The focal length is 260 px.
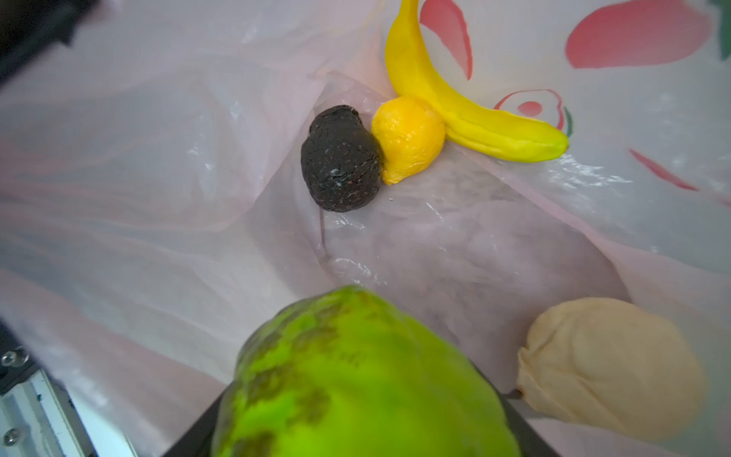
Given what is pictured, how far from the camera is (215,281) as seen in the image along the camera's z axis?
8.06 inches

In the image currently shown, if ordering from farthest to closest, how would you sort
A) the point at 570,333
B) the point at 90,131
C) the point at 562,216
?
the point at 90,131, the point at 562,216, the point at 570,333

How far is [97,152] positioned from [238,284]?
18.4 centimetres

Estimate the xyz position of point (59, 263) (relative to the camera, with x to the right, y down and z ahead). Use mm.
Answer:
(-251, 30, 212)

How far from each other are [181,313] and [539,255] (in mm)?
284

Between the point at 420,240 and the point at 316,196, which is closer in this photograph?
the point at 316,196

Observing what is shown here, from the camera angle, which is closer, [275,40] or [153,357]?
[153,357]

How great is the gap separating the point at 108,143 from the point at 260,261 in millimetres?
185

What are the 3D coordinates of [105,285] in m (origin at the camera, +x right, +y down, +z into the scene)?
(-0.208, 0.046, 0.208)

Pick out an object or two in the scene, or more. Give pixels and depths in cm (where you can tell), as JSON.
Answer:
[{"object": "cream ball", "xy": [608, 368], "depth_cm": 12.7}, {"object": "dark avocado", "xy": [340, 158], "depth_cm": 16.3}, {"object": "small yellow-orange fruit", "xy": [407, 134], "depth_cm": 17.6}, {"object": "mottled green fruit", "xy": [356, 376]}, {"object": "yellow banana", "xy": [455, 102], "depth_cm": 19.8}]

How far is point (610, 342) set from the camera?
0.134m

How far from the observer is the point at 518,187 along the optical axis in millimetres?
212

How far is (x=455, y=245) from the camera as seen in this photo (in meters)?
0.203

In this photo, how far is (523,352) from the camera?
6.23 inches

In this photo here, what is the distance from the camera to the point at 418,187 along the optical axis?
0.704 ft

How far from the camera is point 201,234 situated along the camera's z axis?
21.4cm

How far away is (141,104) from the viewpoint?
9.64 inches

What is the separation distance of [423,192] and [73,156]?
1.051 ft
